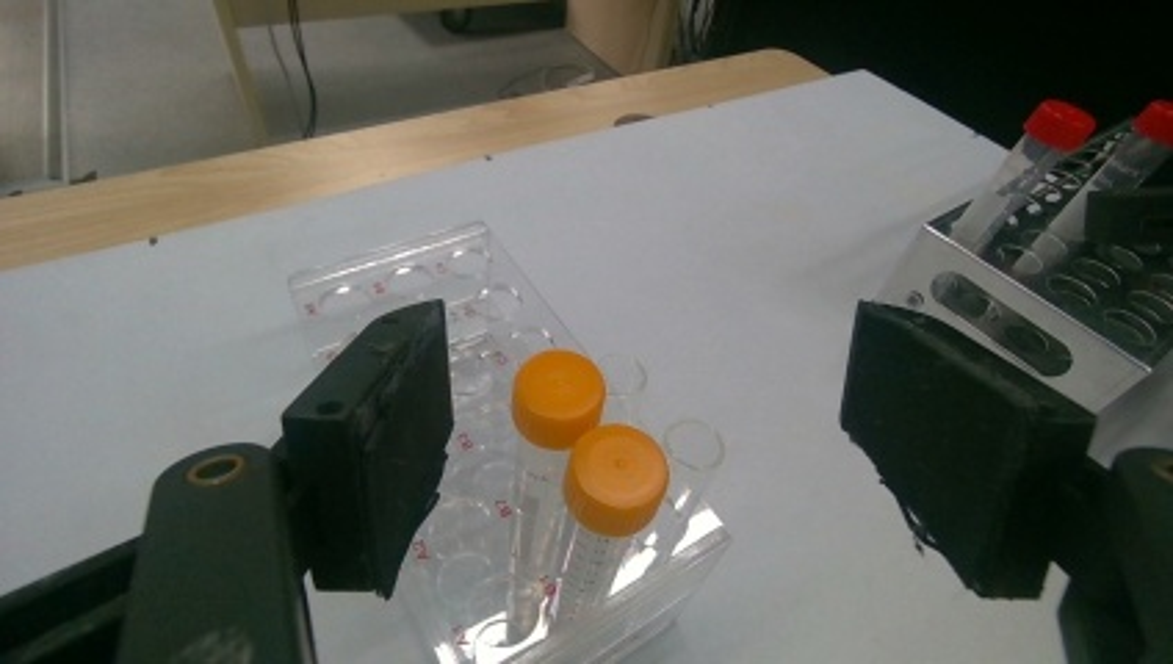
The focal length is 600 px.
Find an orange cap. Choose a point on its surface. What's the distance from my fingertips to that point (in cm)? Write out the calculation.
Where the fingertips would meet: at (640, 366), depth ≈ 11.2 cm
Orange cap: at (618, 468), depth ≈ 12.0 cm
Forward = object depth - fingertip depth = 12.0 - 11.2 = 0.8 cm
Right of the fingertips ≈ -0.4 cm
Down from the fingertips ≈ 2.1 cm
Total distance = sqrt(forward^2 + right^2 + down^2) = sqrt(0.8^2 + (-0.4)^2 + 2.1^2) = 2.3 cm
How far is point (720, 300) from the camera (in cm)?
33.4
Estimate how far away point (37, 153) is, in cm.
148.0
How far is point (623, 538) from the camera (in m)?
0.12
